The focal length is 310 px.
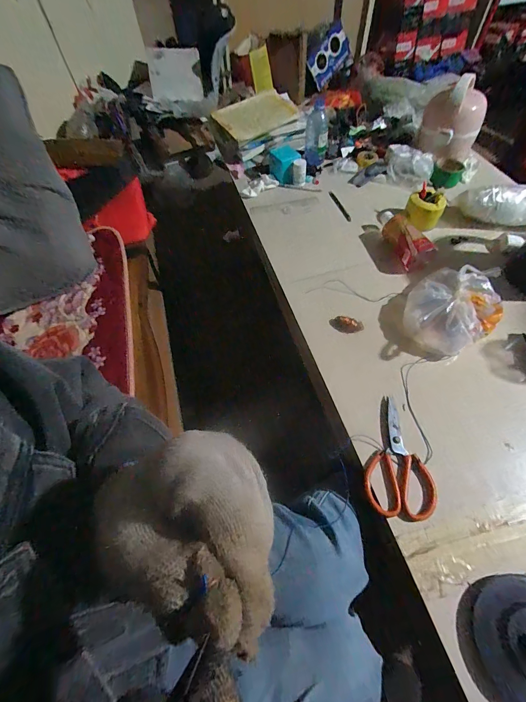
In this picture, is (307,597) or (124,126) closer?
(307,597)

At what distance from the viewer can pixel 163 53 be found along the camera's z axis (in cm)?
139.5

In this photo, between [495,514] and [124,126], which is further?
[124,126]

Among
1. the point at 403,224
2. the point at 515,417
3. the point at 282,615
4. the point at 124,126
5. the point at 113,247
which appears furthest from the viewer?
the point at 124,126

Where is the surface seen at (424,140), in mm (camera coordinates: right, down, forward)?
(493, -643, 951)

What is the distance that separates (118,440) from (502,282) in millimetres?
871

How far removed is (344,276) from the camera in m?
0.725

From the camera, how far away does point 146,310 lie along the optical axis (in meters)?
0.948

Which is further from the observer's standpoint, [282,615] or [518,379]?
[518,379]

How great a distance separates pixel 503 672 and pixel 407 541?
6.10 inches

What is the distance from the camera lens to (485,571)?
43.5 centimetres

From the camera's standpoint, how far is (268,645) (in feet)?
1.236

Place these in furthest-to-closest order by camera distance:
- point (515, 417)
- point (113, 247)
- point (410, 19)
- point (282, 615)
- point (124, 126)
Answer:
point (410, 19) > point (124, 126) > point (113, 247) > point (515, 417) > point (282, 615)

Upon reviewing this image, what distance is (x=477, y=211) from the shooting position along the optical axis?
2.521ft

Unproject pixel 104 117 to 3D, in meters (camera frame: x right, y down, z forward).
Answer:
(-0.710, -1.042, 1.393)

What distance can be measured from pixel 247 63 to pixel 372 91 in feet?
4.645

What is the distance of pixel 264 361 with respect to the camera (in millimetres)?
759

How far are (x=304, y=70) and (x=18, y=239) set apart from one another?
7.226 feet

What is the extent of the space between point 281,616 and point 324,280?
24.14 inches

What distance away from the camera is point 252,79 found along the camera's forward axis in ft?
6.991

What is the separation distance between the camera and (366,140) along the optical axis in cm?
102.7

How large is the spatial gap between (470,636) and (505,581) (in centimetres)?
8.5

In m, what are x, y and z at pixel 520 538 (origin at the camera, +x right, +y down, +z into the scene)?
(0.372, 0.271, 0.450)
